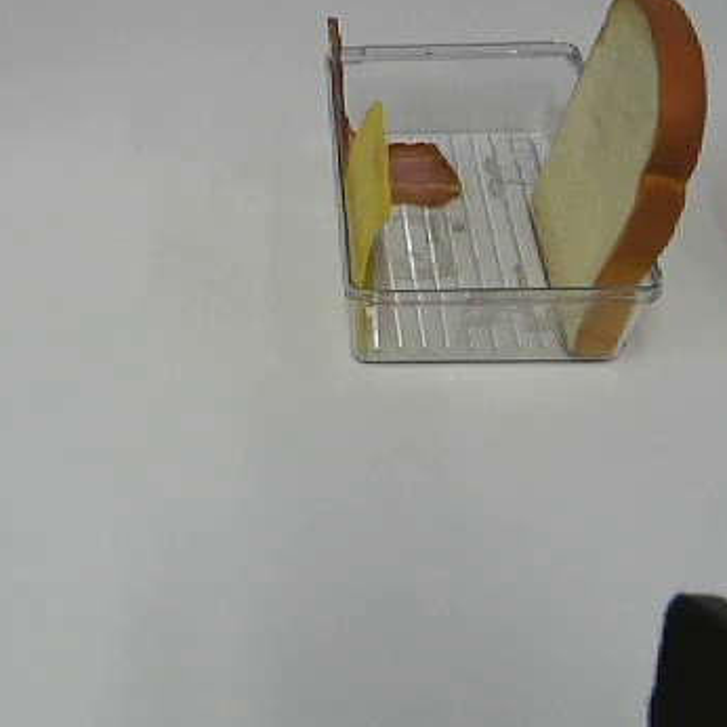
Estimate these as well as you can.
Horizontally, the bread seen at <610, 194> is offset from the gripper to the right.
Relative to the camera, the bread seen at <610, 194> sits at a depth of 437mm.
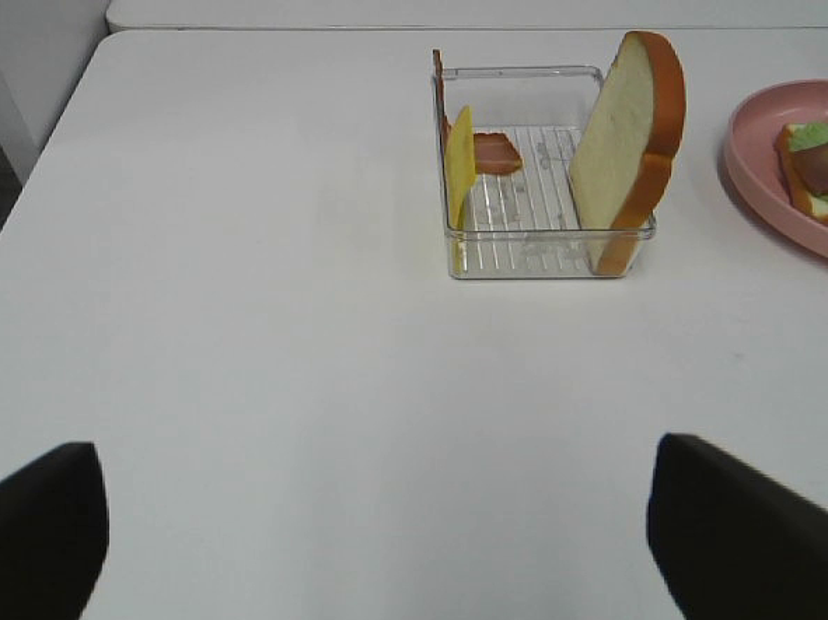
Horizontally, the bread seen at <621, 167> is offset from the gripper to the right.
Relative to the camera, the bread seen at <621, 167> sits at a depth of 437mm.
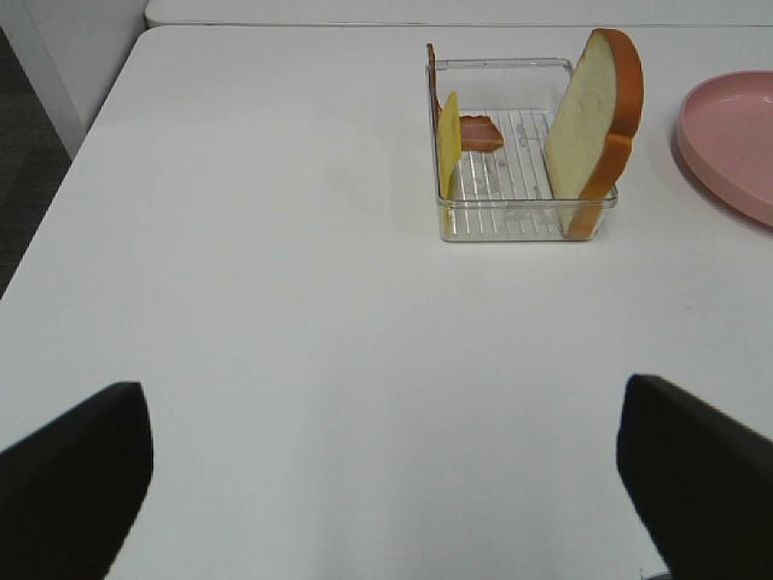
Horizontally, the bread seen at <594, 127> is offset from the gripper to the right.
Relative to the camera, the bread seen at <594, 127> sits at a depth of 429mm.
